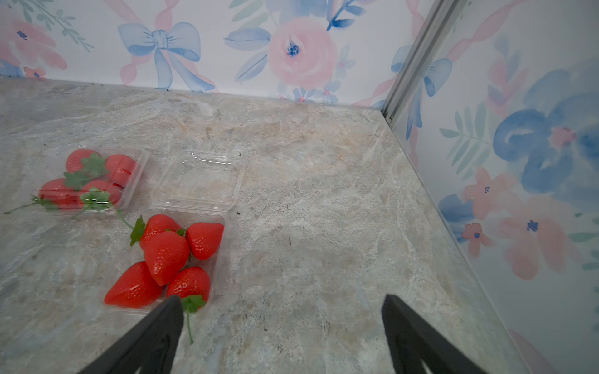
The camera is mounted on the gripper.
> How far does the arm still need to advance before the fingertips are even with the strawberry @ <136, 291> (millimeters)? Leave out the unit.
64
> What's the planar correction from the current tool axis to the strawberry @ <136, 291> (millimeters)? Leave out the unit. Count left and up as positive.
[134, -73]
